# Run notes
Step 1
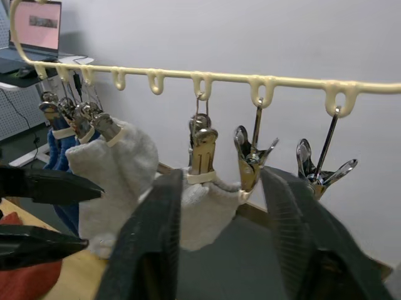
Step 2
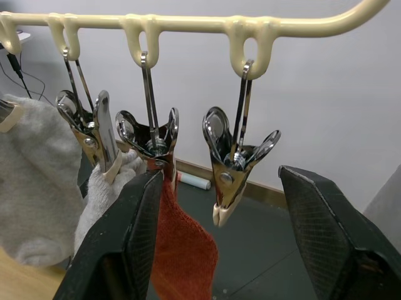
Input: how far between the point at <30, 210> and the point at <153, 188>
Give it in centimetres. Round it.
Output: ~22 cm.
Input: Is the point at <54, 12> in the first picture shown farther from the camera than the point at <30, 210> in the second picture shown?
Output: Yes.
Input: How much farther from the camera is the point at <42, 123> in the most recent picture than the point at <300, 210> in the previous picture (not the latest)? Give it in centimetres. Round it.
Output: 14 cm.
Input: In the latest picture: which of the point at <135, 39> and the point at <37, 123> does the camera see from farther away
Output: The point at <37, 123>.
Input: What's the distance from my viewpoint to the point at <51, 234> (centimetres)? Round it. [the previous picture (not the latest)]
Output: ~16 cm.
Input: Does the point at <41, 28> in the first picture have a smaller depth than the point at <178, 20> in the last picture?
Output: No.
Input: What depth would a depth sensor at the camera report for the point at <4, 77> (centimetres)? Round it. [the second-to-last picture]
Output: ~94 cm.
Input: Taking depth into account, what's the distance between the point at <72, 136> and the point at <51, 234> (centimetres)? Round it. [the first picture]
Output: ~13 cm.
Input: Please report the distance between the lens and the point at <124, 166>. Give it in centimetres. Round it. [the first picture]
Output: ~28 cm.
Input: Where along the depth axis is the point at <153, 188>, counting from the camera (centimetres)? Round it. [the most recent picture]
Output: ~9 cm.
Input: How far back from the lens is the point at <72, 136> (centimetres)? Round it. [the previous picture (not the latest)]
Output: ~26 cm.
